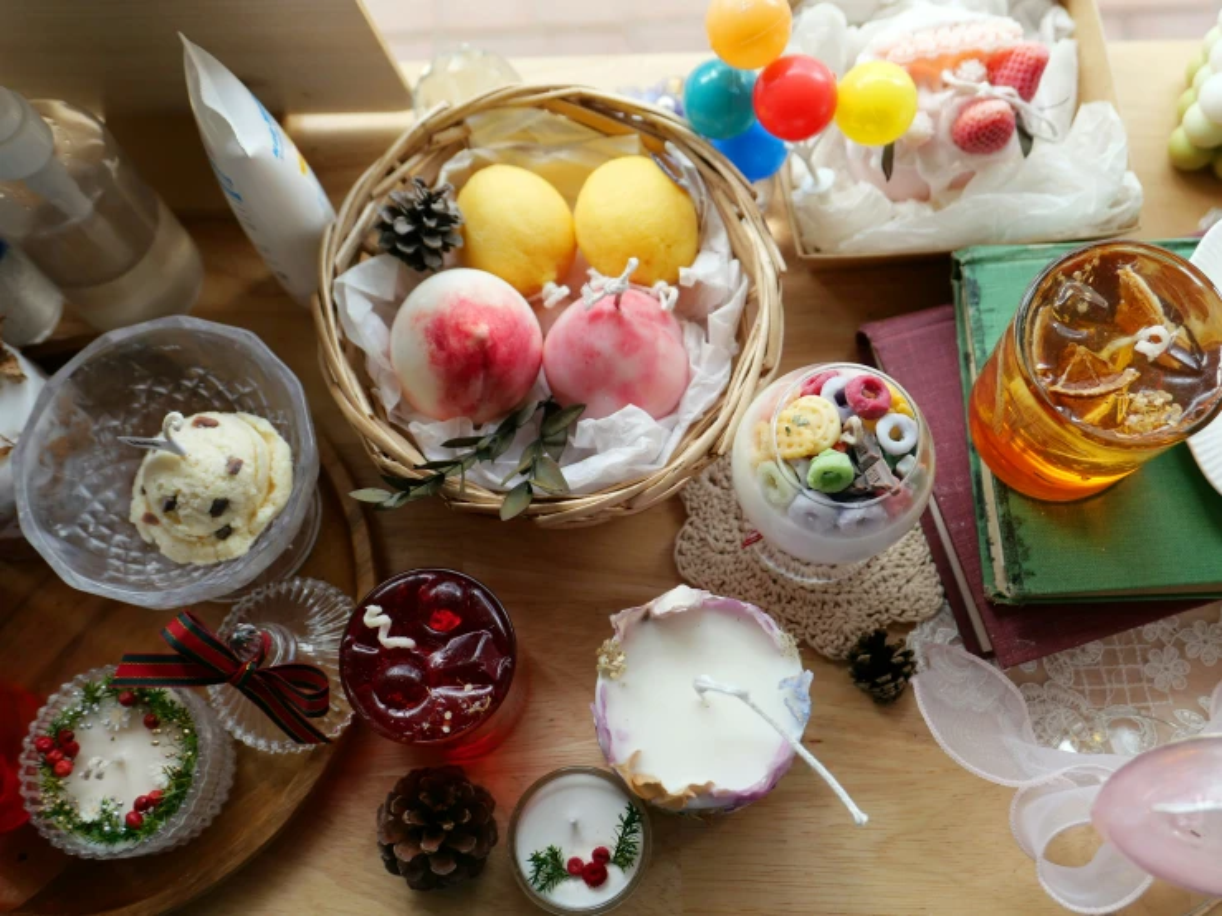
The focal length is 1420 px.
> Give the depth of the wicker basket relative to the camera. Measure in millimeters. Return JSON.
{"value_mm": 710}
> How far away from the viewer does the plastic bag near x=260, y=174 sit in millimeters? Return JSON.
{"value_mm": 661}
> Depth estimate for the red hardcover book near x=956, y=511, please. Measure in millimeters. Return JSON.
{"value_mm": 685}
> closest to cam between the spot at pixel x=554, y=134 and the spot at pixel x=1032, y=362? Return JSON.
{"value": "spot at pixel x=1032, y=362"}
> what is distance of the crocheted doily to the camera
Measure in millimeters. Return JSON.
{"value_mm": 690}
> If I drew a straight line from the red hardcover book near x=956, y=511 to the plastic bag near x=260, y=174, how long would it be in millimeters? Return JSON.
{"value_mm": 368}
